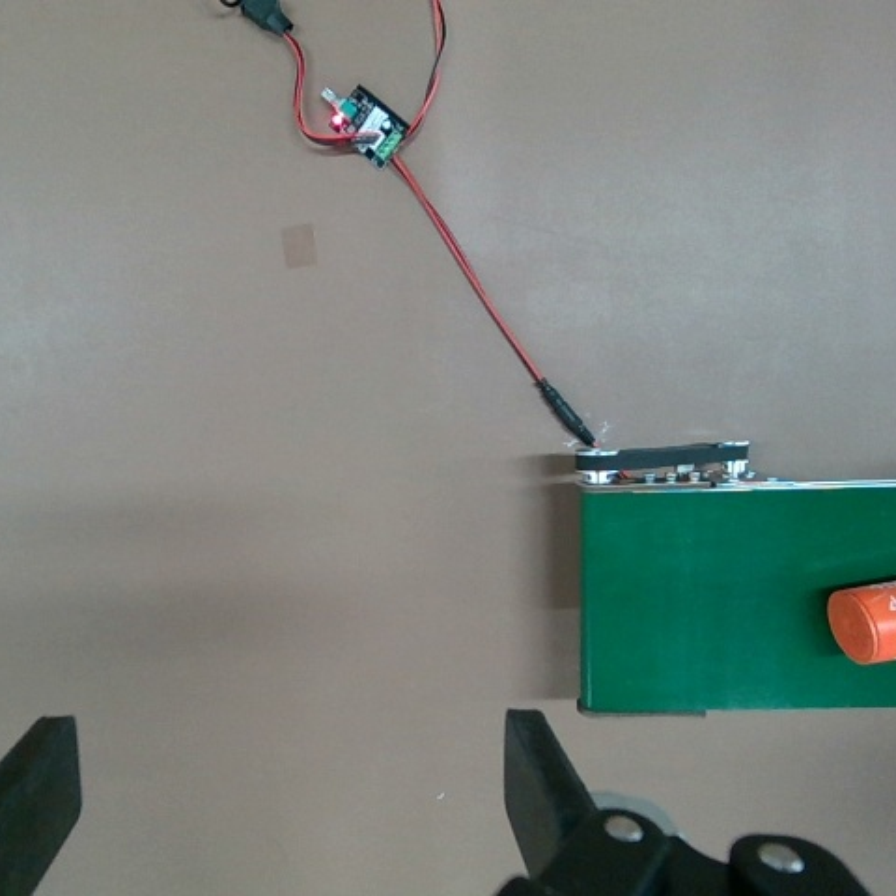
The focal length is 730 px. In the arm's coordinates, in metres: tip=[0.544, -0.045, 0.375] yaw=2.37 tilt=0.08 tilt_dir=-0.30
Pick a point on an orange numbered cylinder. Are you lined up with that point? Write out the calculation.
Orange numbered cylinder: at (882, 624)
Where the gripper would land: (364, 475)
Offset right in the picture ≈ 0.316 m
Offset up in the picture ≈ -0.078 m
Picture right, in the arm's axes = (cos(yaw), sin(yaw)) = (cos(2.37), sin(2.37)) = (-0.717, 0.697)
Picture up, in the arm's axes = (-sin(yaw), cos(yaw)) = (-0.697, -0.717)
Move = offset right * picture right + offset up * picture up = 0.316 * (-0.717, 0.697) + (-0.078) * (-0.697, -0.717) = (-0.172, 0.276) m
Target = tip + move = (0.544, -0.045) + (-0.172, 0.276) = (0.372, 0.231) m
Length of the move = sqrt((-0.172)^2 + 0.276^2) = 0.325 m
Lined up (within 0.02 m)? 0.325 >= 0.02, so no
